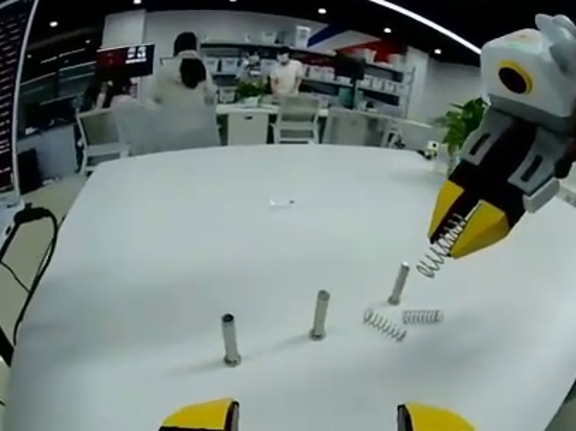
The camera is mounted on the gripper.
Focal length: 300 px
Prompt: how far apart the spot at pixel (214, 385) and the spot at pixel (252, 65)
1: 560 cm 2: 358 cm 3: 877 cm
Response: 1

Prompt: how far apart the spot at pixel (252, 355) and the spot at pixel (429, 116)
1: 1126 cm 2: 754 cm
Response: 2

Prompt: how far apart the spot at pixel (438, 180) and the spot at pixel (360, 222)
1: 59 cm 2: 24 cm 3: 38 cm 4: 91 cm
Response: 1

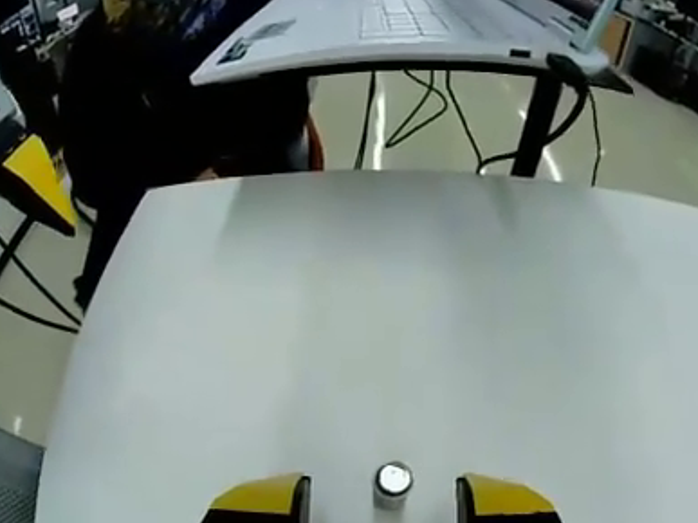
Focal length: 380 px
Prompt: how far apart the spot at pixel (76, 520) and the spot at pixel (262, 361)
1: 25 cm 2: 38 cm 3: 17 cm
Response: 3

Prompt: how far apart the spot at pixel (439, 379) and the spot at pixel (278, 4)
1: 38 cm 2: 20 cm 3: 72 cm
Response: 1

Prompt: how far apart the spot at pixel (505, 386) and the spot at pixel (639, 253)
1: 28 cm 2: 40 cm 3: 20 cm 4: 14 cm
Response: 3

